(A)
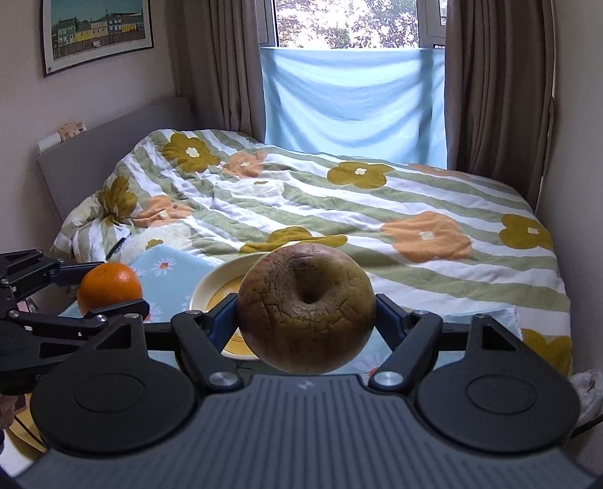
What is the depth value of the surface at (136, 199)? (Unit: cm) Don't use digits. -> One hundred five centimetres.
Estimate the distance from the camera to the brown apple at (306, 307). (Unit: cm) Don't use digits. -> Eleven centimetres.
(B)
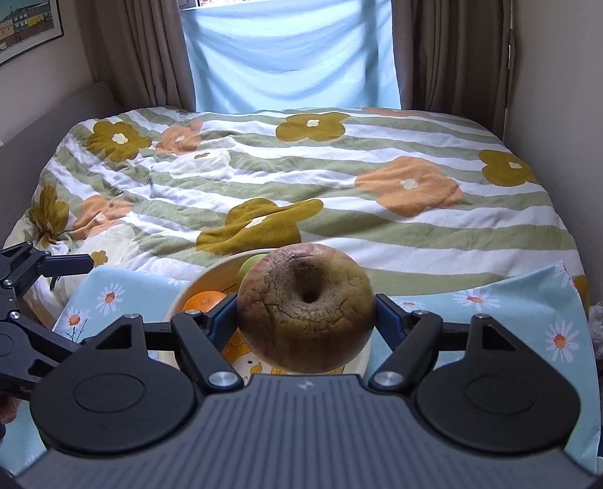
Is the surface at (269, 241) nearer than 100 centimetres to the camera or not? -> Yes.
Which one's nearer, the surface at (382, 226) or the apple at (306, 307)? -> The apple at (306, 307).
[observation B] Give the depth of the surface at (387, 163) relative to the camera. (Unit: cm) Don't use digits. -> Seventy-eight centimetres.
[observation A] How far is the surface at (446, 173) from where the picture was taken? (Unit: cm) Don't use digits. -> One hundred thirteen centimetres.
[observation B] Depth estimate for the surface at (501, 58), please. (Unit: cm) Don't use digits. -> Eighty-one centimetres.
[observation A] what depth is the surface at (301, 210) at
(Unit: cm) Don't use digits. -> Ninety-nine centimetres.
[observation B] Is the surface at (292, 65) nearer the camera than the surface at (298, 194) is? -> No.
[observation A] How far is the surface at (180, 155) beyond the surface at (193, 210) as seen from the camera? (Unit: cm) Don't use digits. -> Twenty centimetres.
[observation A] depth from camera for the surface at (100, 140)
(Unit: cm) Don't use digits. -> One hundred twelve centimetres.
